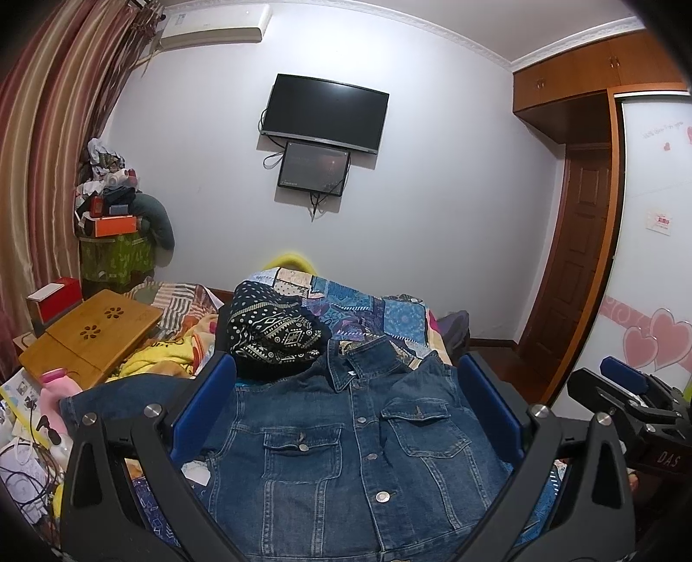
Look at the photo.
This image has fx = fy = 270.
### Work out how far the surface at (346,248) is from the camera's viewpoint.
about 174.5 cm

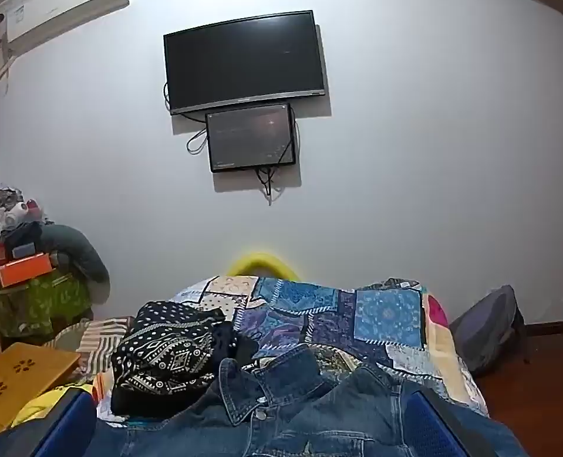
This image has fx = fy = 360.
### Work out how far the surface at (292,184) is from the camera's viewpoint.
about 171.9 cm

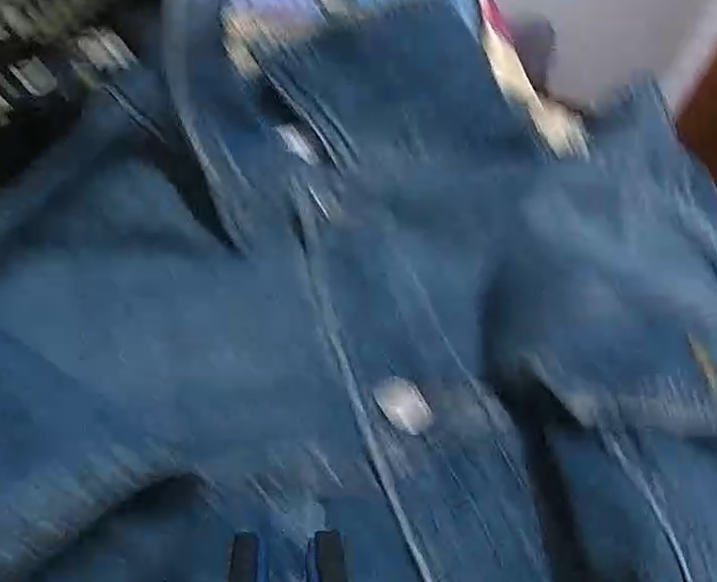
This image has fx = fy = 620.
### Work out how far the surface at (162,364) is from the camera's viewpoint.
about 19.7 cm

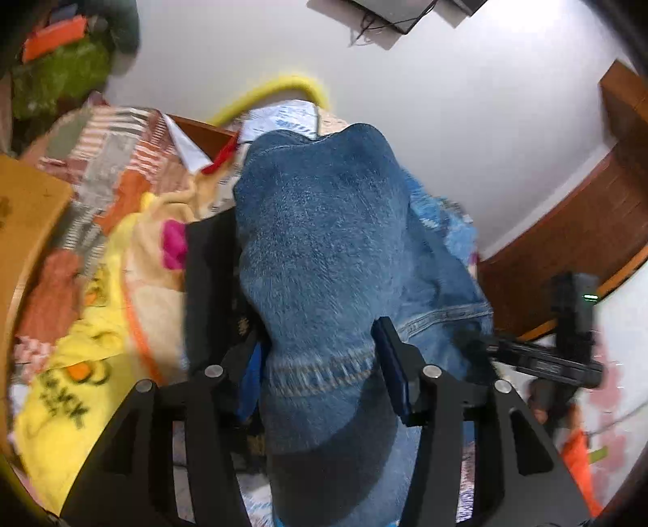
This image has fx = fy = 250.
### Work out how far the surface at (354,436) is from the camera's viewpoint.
about 8.7 cm

